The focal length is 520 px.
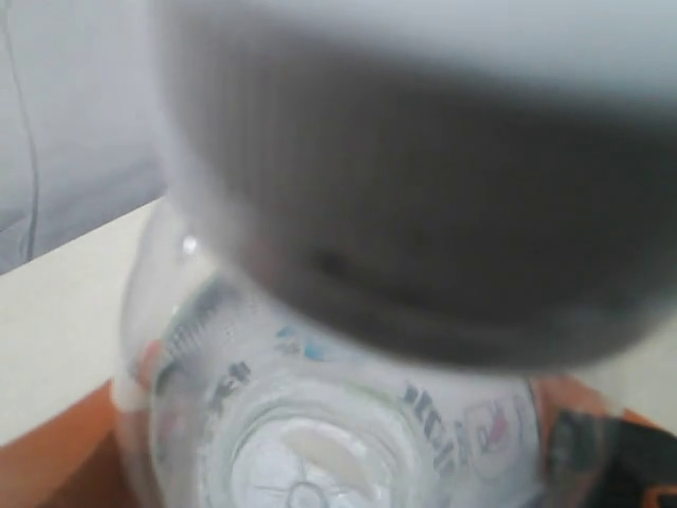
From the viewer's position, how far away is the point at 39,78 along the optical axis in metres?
0.459

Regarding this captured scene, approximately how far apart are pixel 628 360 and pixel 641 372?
1.1 centimetres

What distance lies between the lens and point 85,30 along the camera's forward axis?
45.8 centimetres

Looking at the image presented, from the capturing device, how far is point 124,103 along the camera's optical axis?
20.52 inches

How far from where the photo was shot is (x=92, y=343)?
1.387ft

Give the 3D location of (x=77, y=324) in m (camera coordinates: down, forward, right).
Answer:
(0.078, 0.436, -0.215)

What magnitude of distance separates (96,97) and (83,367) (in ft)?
0.830

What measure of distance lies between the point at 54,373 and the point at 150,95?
27.7 cm

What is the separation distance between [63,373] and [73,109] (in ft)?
0.799

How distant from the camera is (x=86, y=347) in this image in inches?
16.56

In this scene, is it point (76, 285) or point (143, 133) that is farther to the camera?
point (143, 133)

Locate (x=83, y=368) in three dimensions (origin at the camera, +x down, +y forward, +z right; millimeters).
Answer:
(107, 408, -197)

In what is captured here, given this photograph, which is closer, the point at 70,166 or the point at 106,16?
the point at 106,16

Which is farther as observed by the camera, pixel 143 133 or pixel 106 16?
pixel 143 133

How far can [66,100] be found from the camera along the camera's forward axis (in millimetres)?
485

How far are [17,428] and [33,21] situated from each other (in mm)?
316

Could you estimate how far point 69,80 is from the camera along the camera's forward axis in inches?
18.72

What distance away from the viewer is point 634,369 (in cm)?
38.7

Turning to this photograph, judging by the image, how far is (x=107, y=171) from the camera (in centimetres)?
55.6

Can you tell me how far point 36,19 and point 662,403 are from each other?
0.560m

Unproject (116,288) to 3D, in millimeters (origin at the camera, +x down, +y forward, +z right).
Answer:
(51, 462, -194)
